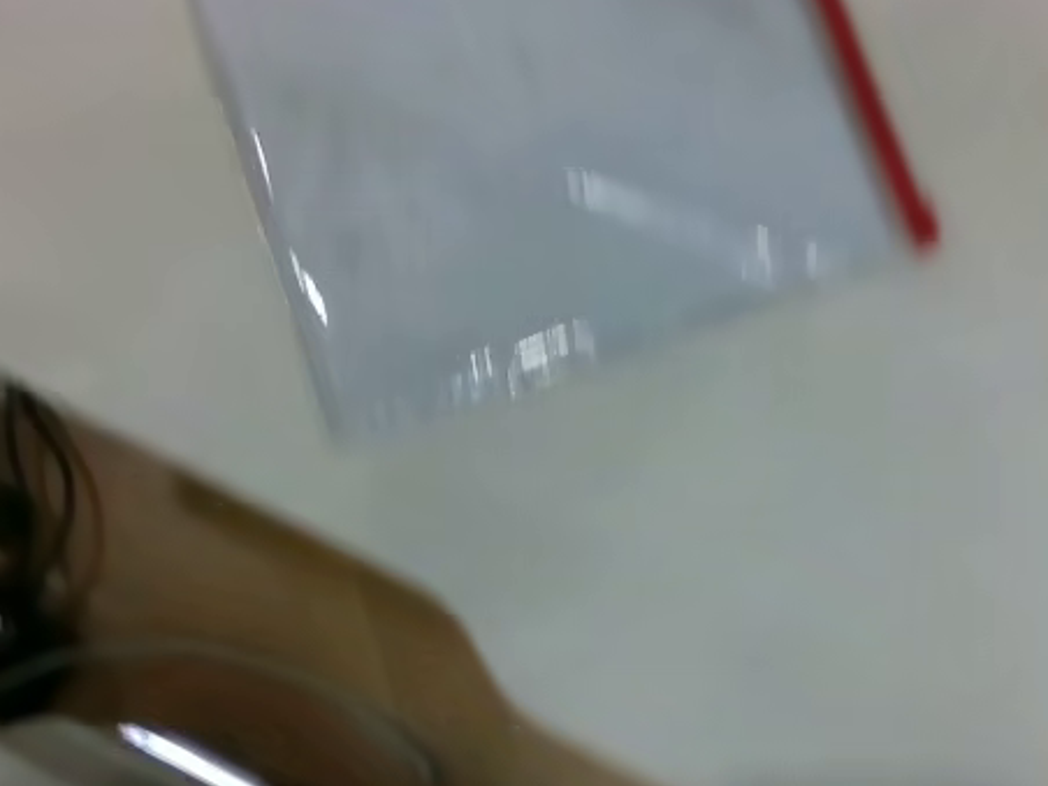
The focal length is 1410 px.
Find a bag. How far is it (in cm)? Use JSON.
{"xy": [527, 193], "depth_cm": 53.4}
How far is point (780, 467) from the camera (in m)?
0.515
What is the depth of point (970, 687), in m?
0.499
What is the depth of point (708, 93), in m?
0.532
